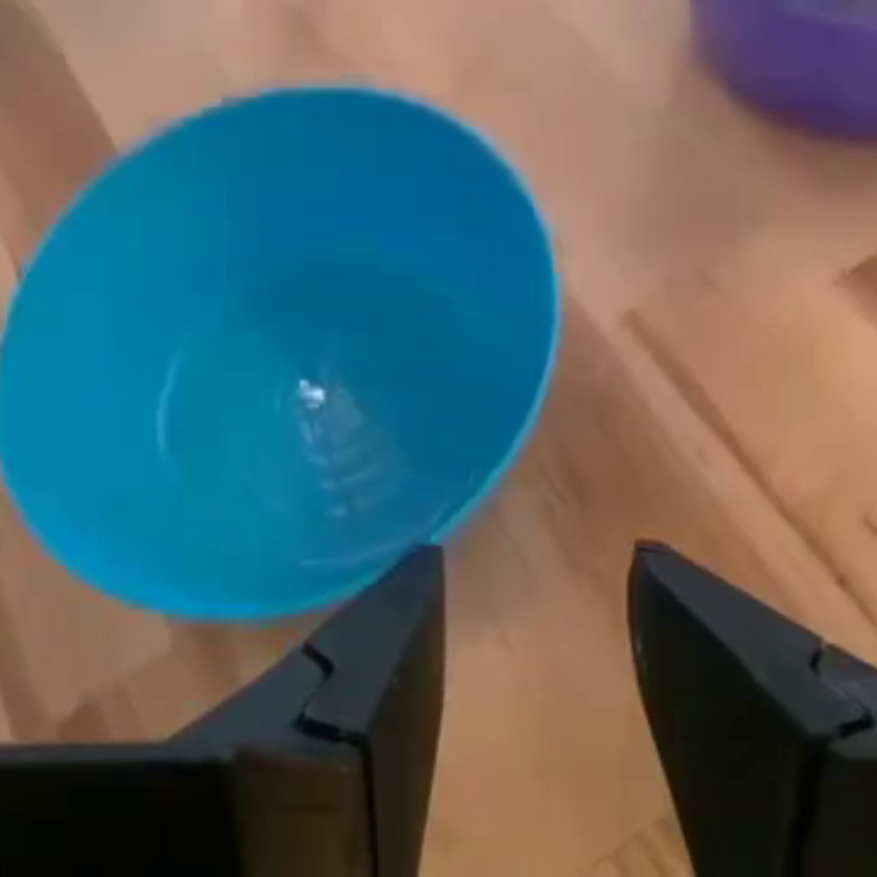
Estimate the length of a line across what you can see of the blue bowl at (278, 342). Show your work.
Physical size: about 11.7 cm
Edges: (21, 506), (530, 198)
Apparent size = sqrt((530 - 21)^2 + (506 - 198)^2) = 595 px
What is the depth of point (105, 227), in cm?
18.2
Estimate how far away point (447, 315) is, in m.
0.197
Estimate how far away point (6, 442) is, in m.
0.161
